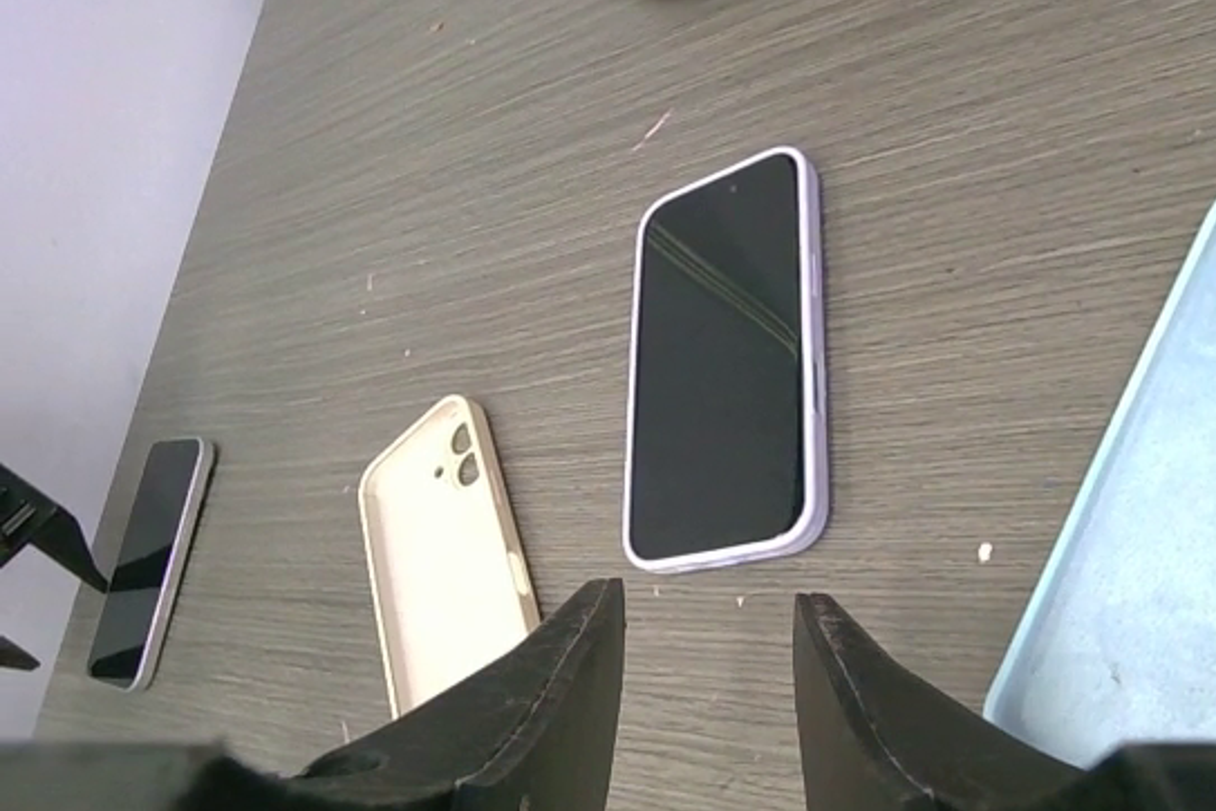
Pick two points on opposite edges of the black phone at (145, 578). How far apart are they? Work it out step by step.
Physical size ≈ 14.2 cm
Endpoints: (115, 684), (186, 440)
Size in pixels = √((186 − 115)² + (684 − 440)²) = 254 px
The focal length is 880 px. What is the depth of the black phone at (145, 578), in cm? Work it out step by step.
Depth = focal length × physical size ÷ size in pixels = 880 × 14.2 ÷ 254 = 49.2 cm
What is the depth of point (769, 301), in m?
0.298
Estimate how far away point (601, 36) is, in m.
0.413
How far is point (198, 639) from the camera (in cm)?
46.1
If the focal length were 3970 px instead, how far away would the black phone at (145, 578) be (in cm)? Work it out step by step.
Depth = focal length × physical size ÷ size in pixels = 3970 × 14.2 ÷ 254 = 221.9 cm
